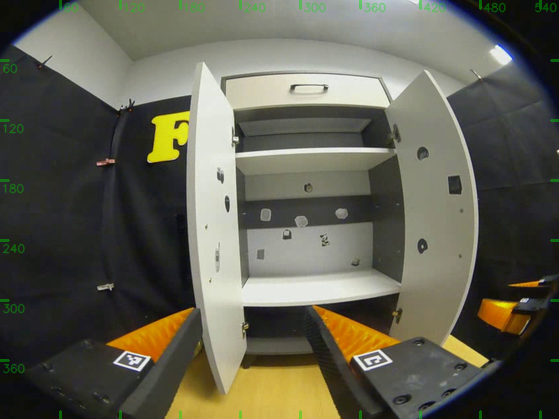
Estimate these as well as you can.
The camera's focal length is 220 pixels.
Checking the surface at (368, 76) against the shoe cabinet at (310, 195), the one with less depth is the surface at (368, 76).
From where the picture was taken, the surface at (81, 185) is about 25.2 in away.
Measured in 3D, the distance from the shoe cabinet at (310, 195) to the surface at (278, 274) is 14.8 in.
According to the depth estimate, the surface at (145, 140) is 35.2 in from the camera.
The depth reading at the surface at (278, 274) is 32.3 in.
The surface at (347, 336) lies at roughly 3.9 in from the camera.
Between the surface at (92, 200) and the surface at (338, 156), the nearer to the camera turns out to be the surface at (338, 156).
